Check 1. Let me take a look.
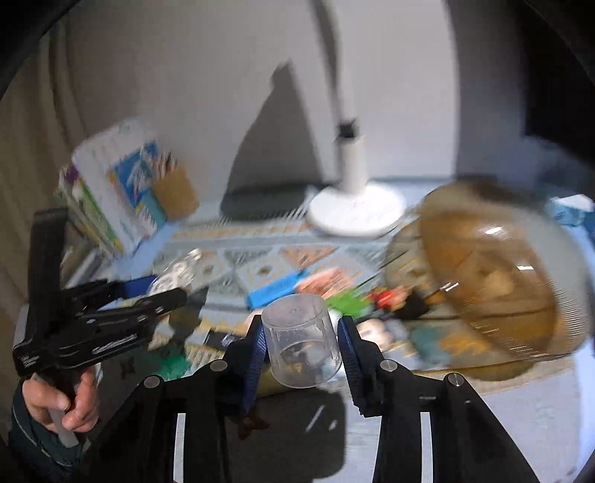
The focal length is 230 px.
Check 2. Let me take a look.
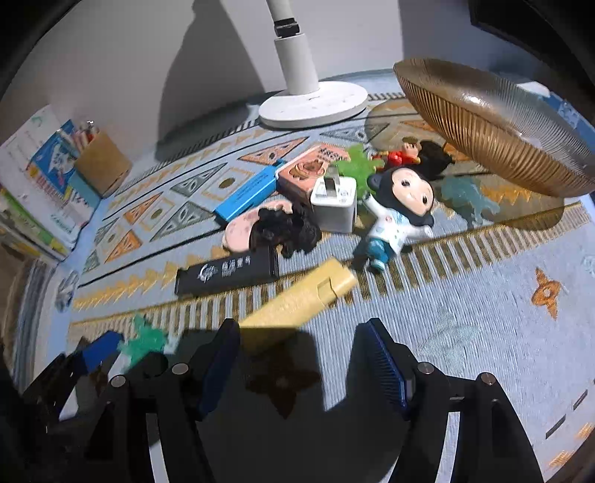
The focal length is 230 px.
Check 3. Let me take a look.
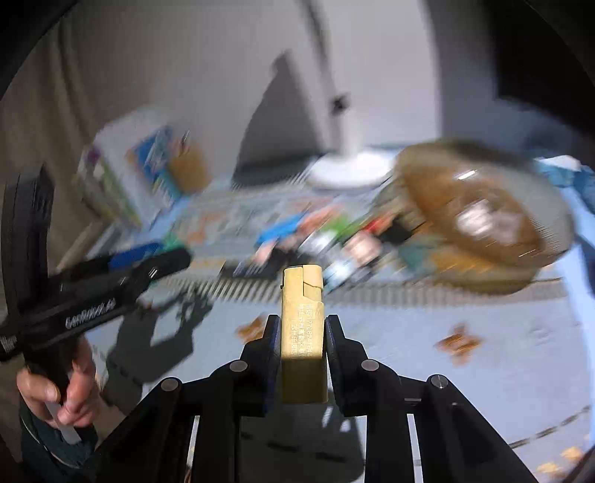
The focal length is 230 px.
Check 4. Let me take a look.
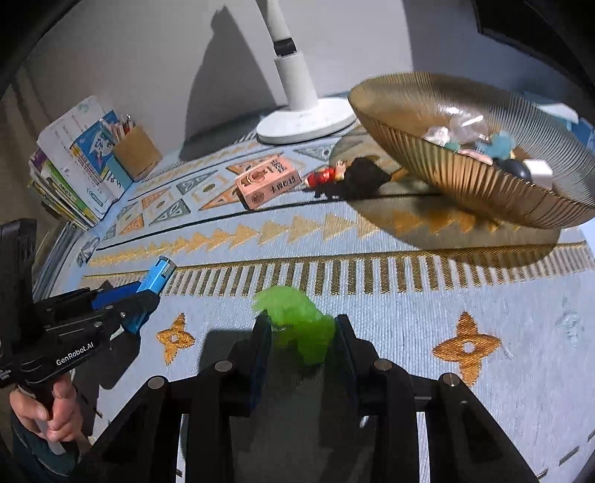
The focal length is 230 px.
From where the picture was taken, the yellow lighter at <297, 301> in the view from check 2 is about 0.127 m away.
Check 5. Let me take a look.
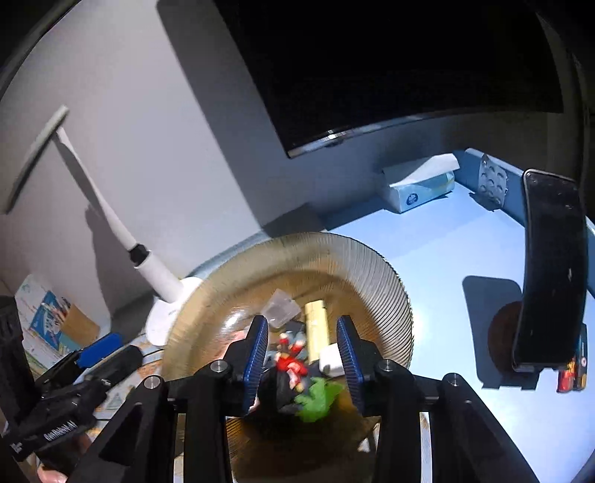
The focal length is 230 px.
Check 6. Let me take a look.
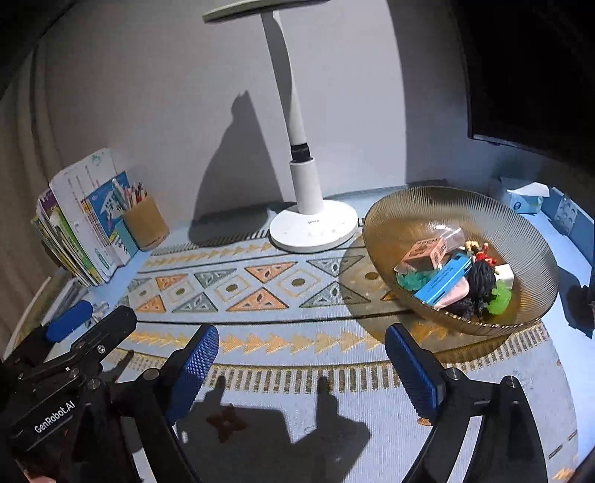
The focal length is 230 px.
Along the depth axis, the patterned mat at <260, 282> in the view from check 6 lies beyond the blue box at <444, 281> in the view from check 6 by 0.123 m.
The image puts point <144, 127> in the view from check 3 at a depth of 0.438 m.
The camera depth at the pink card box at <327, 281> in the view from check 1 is 0.249 m.
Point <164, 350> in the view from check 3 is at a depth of 0.232 m.
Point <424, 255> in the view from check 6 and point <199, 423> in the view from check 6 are 0.294 m apart.
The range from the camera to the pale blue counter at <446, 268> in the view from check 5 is 0.254 m.
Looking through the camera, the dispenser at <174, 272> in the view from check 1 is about 0.204 m away.
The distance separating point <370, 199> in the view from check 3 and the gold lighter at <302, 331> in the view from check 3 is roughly 0.277 m.
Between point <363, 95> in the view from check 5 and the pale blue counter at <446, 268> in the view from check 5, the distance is 0.242 m.
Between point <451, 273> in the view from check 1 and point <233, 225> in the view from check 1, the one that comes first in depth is point <451, 273> in the view from check 1.
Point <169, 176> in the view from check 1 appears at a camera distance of 0.425 m.
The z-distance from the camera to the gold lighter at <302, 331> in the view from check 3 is 0.111 m.
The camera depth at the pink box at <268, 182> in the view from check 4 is 0.196 m.
